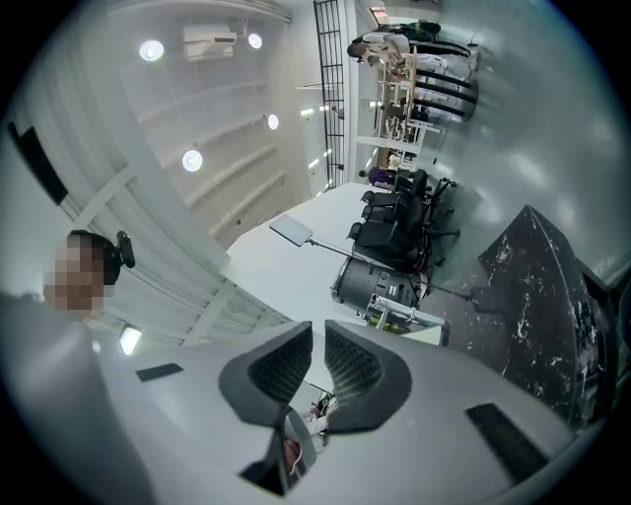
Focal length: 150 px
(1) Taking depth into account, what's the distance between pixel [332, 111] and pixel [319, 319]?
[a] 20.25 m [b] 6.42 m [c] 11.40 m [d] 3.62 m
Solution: b
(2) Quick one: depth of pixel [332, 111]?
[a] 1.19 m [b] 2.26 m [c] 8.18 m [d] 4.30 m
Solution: d
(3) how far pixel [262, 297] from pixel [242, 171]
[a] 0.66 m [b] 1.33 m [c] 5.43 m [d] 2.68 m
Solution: c
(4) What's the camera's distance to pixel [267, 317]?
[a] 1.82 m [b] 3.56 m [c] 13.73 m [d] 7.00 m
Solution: b
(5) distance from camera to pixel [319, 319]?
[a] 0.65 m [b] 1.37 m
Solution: b
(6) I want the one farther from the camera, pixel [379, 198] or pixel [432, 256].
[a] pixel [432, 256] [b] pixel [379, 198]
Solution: b
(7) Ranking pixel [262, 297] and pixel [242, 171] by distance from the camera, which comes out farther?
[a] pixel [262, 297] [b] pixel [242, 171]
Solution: b
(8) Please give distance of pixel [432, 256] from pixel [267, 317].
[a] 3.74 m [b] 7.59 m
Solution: a
